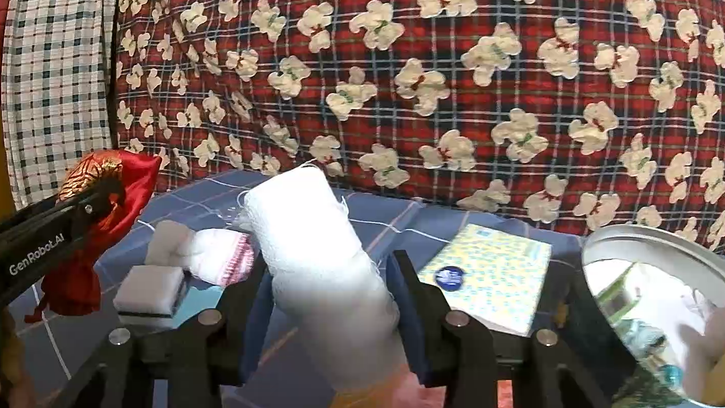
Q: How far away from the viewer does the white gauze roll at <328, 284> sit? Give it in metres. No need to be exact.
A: ~0.09 m.
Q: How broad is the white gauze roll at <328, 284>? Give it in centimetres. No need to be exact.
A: ~3 cm.
